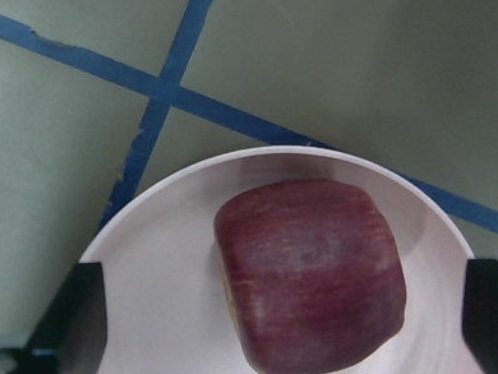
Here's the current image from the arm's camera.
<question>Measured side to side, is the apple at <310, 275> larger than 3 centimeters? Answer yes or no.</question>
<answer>Yes</answer>
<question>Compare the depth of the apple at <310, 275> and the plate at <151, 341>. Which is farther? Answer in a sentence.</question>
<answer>For the apple at <310, 275> versus the plate at <151, 341>, the deeper object is the plate.</answer>
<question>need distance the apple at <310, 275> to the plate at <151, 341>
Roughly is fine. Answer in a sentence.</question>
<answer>A straight line from the apple at <310, 275> to the plate at <151, 341> would be 11 centimeters long.</answer>
